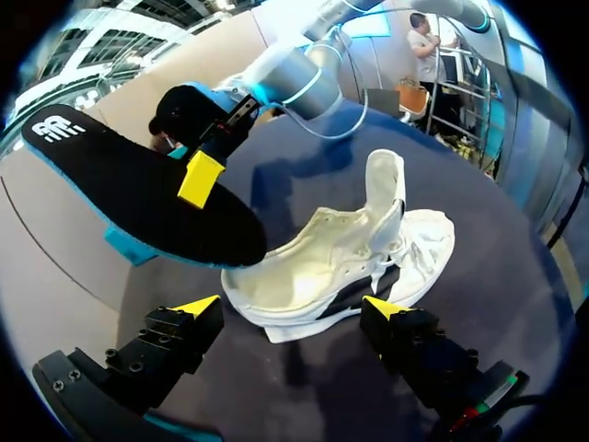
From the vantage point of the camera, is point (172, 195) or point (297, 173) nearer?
point (172, 195)

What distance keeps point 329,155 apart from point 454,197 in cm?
31.9

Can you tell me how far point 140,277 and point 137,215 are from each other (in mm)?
468

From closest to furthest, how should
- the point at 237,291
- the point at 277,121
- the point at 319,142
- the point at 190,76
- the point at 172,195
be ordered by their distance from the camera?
the point at 172,195 → the point at 237,291 → the point at 319,142 → the point at 277,121 → the point at 190,76

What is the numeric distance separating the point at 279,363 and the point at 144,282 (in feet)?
1.304

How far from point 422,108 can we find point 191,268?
1.982m

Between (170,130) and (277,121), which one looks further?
(277,121)

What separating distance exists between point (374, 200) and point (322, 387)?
0.696 feet

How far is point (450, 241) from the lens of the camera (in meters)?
0.179

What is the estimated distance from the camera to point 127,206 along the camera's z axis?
7.9 centimetres

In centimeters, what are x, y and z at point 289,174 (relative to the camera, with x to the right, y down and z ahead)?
(-0.8, -12.6, 46.6)

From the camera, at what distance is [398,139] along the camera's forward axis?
440 millimetres

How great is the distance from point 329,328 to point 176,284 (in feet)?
1.023

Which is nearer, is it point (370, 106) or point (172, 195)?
point (172, 195)

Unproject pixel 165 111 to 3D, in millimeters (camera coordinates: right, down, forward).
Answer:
(-138, -124, 151)

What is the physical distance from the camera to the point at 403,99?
4.061ft

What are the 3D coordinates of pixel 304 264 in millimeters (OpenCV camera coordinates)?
(13, 42, 208)

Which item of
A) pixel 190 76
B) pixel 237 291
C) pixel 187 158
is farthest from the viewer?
pixel 190 76

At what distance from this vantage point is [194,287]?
318mm

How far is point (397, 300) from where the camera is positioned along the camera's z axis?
7.08 inches

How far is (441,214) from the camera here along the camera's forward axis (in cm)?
20.0

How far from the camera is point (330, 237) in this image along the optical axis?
0.197 metres

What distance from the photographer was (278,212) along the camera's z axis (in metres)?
0.385
